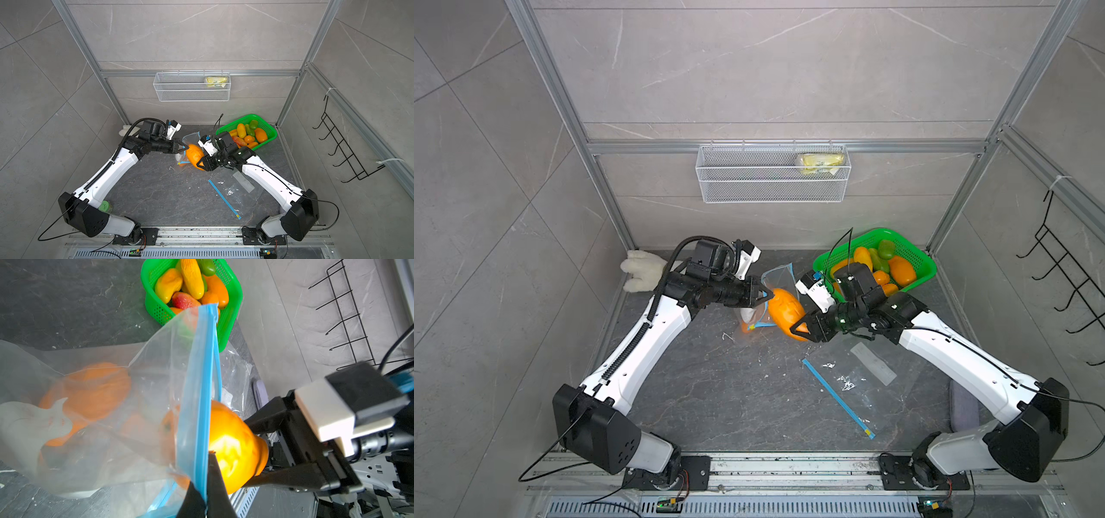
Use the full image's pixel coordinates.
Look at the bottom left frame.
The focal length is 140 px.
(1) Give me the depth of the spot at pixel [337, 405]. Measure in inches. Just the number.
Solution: 3.6
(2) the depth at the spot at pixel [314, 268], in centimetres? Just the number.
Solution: 51.1
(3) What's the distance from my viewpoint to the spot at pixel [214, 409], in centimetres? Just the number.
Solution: 12.7
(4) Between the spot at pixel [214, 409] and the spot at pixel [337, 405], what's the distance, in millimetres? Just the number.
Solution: 84
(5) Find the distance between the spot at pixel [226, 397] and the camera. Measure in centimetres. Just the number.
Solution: 52.3
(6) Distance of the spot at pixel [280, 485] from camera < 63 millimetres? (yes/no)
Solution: no
